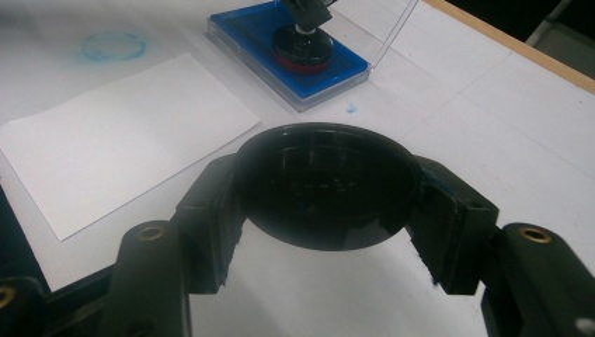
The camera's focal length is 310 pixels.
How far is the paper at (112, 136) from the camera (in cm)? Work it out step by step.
True size: about 14.7 cm
Endpoints: (25, 187), (214, 77)
Size in pixels = sqrt((214 - 25)^2 + (187 - 77)^2) = 219 px
Distance from the camera = focal length * true size / size in pixels = 310 * 14.7 / 219 = 20.8 cm
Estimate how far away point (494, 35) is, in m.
0.444
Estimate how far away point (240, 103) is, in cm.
24.2
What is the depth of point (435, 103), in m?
0.285
